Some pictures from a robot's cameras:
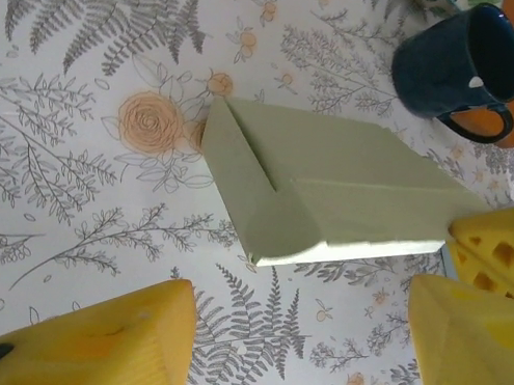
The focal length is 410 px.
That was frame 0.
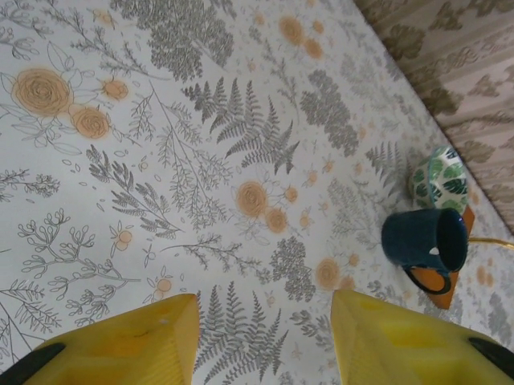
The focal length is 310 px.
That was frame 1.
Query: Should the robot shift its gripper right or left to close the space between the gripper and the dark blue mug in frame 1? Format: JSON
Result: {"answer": "right"}
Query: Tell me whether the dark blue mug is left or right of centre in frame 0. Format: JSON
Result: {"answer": "right"}
